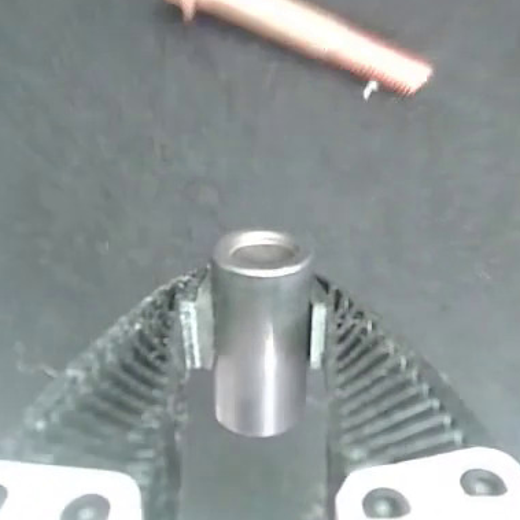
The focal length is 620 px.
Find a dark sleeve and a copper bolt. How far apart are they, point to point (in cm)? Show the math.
Dark sleeve: pixel (260, 340), depth ≈ 12.1 cm
Copper bolt: pixel (291, 10), depth ≈ 17.6 cm
Gap in the image plane ≈ 8.1 cm
Depth gap = 17.6 - 12.1 = 5.5 cm
Distance = sqrt(gap in the image plane^2 + depth gap^2) = sqrt(8.1^2 + 5.5^2) = 9.8 cm
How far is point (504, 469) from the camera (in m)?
0.079
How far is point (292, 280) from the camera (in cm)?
11.9
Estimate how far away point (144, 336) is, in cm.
10.7
